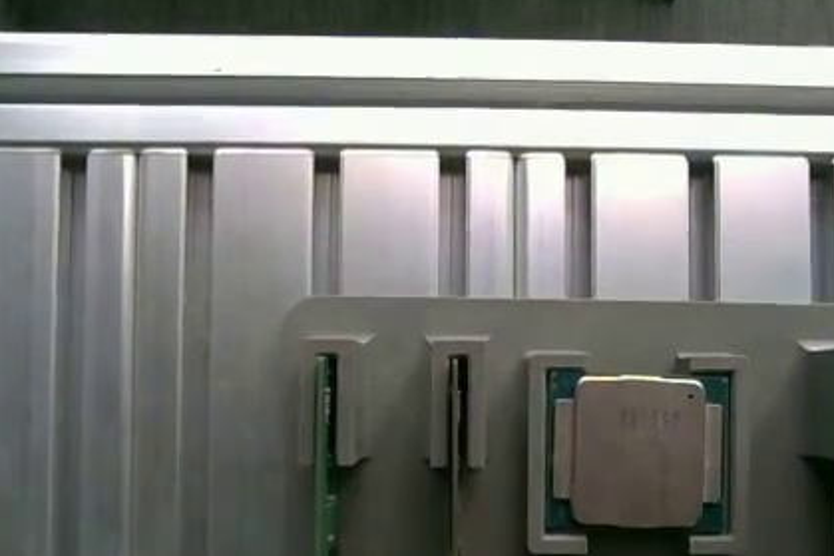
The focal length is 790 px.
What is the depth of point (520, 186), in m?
0.251
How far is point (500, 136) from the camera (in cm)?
25.0
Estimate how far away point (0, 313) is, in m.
0.242
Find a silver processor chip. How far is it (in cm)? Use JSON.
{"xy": [637, 469], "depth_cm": 22.5}
